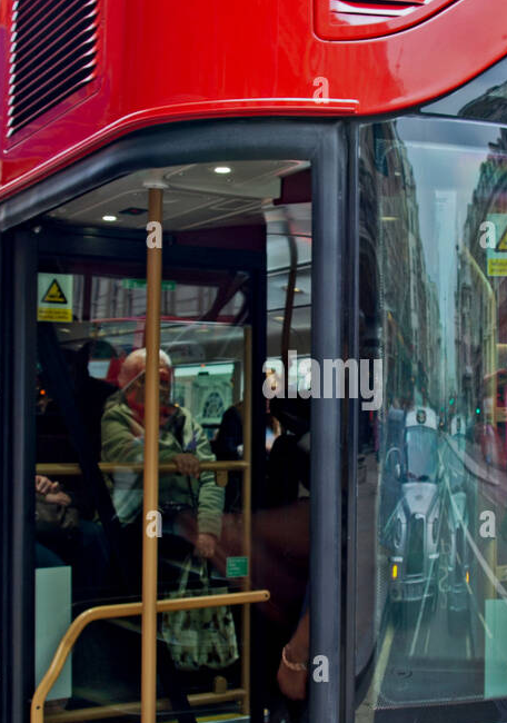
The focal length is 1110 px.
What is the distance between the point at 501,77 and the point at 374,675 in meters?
1.24

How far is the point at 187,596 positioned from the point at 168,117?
2.29 metres

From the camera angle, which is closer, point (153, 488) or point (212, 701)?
point (153, 488)

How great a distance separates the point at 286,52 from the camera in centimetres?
227

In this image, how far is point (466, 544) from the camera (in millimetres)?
2266

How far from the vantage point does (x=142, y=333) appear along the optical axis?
4237 millimetres

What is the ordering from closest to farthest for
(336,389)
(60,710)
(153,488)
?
(336,389) → (153,488) → (60,710)

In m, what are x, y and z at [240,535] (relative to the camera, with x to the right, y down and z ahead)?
(-0.05, 0.69, 4.36)

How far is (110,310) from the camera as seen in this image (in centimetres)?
409

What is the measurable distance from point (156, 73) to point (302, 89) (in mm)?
367

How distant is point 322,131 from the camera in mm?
2229

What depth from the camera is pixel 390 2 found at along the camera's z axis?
227 centimetres

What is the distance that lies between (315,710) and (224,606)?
83.1 inches

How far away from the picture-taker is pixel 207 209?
145 inches

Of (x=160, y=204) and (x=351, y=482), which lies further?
(x=160, y=204)

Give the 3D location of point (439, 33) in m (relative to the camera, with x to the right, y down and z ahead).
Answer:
(0.37, -0.65, 2.24)

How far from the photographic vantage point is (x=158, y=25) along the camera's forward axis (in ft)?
7.98

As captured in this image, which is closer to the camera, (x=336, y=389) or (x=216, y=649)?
(x=336, y=389)

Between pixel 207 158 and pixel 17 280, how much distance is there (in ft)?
4.13

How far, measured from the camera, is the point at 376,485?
7.16 ft

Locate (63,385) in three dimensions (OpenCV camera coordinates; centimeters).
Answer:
(-65, 9, 388)

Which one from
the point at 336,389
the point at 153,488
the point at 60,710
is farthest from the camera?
the point at 60,710

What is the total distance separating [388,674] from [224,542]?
2.17 m
